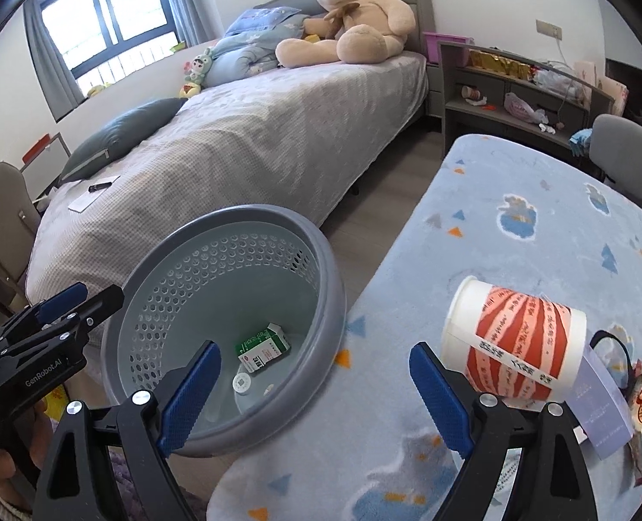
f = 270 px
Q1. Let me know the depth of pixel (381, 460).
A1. 130 mm.

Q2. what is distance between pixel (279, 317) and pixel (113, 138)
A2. 657 mm.

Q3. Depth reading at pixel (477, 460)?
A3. 43 mm.

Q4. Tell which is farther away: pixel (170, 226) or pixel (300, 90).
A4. Pixel (300, 90).

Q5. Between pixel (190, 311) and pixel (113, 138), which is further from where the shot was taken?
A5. Pixel (113, 138).

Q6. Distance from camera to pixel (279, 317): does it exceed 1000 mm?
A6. No.

